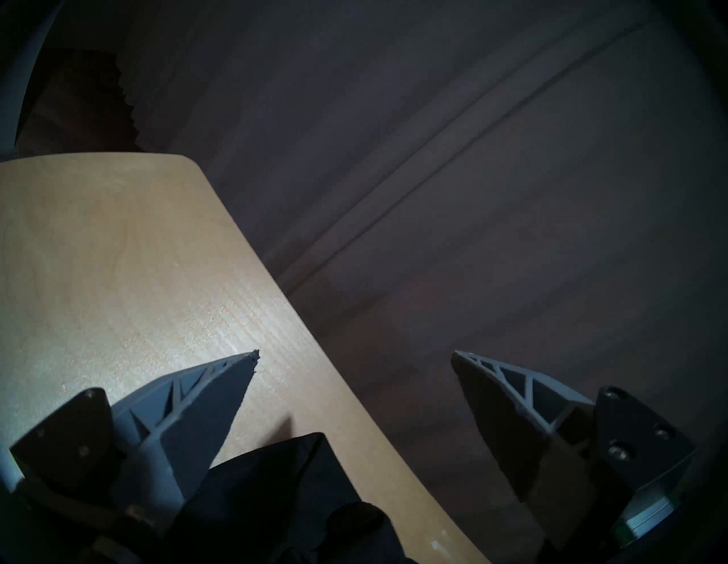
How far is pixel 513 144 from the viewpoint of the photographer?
608 mm

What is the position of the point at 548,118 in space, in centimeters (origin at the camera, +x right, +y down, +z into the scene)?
(44.0, -37.6, 56.2)

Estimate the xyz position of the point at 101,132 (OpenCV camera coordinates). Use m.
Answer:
(-1.071, -0.612, 0.902)

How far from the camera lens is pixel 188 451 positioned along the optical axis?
0.066 m

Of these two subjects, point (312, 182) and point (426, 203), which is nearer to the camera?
point (426, 203)

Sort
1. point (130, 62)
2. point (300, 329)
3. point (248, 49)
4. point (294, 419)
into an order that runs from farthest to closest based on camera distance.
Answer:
1. point (130, 62)
2. point (248, 49)
3. point (300, 329)
4. point (294, 419)

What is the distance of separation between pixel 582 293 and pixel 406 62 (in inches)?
28.83

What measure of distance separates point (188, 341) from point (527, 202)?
0.728 metres

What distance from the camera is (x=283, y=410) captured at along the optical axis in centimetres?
22.3

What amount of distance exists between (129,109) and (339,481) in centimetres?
168.1

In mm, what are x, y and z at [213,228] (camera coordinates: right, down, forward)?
(-148, -53, 271)

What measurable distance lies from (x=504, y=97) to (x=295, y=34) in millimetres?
620

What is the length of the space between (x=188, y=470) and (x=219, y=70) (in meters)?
1.178

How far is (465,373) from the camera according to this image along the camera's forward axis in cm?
9.8

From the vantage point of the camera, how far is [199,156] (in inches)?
37.88

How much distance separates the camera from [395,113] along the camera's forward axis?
68.5 cm

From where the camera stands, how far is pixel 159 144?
1.034 meters

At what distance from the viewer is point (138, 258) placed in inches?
7.63

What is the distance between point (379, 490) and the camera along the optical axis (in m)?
0.244

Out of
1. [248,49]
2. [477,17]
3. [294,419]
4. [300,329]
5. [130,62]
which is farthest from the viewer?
[130,62]

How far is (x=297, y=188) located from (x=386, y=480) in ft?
2.612

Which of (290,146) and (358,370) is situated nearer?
(290,146)

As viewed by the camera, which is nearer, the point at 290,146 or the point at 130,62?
the point at 290,146
